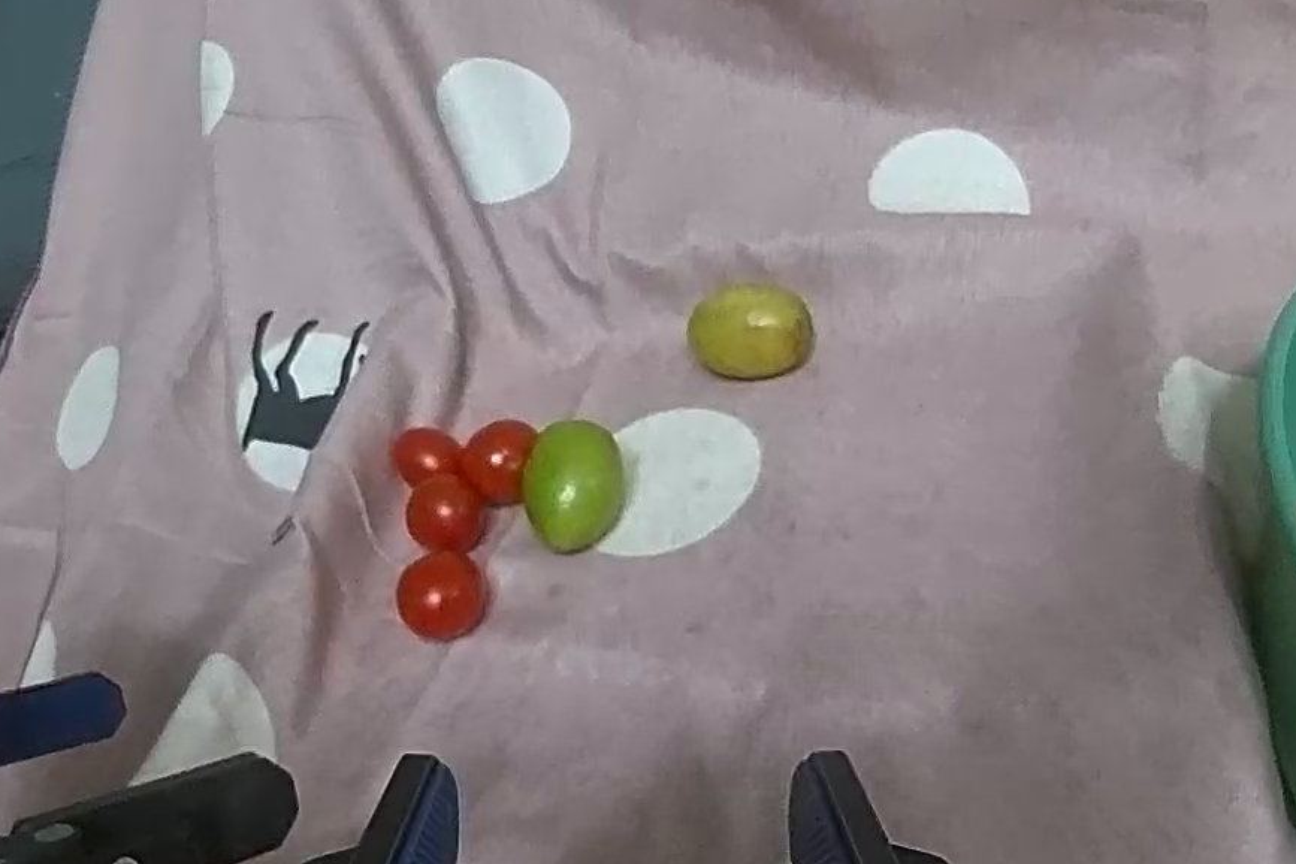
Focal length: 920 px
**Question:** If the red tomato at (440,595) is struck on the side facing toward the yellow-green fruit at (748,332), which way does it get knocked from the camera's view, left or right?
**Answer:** left

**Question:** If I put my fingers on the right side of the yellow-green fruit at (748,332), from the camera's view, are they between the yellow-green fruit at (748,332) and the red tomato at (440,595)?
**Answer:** no

